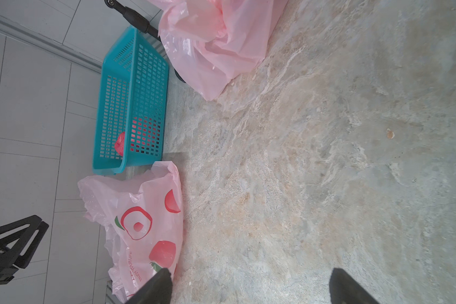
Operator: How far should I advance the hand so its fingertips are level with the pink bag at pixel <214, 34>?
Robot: About 10.2 inches, forward only.
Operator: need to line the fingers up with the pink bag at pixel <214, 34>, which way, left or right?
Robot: Pretty sure it's left.
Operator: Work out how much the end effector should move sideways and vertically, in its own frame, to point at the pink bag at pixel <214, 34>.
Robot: Shift 2.2 inches to the left and 5.3 inches up.
